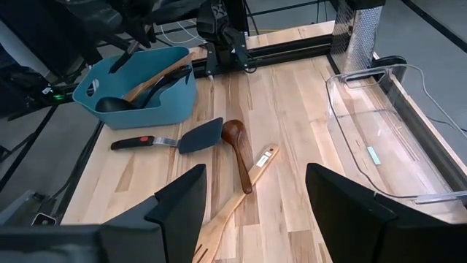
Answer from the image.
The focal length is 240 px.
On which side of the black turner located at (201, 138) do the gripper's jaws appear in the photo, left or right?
right

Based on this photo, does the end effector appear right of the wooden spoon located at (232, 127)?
yep

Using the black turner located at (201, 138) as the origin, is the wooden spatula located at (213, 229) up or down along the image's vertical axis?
down

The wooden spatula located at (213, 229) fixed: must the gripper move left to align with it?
yep

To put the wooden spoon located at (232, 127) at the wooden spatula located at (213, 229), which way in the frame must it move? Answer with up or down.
down

